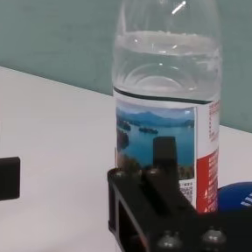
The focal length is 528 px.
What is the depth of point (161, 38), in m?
0.282
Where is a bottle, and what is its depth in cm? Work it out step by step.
Pixel: (167, 73)
Edge pixels: (112, 55), (221, 58)
Apparent span = √((221 − 112)² + (58 − 55)²) = 109 px
Physical span ≈ 6.1 cm
Distance from the camera = focal length × physical span / apparent span = 528 × 6.1 / 109 = 29.5 cm
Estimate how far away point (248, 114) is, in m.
0.613
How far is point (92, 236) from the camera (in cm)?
38.7
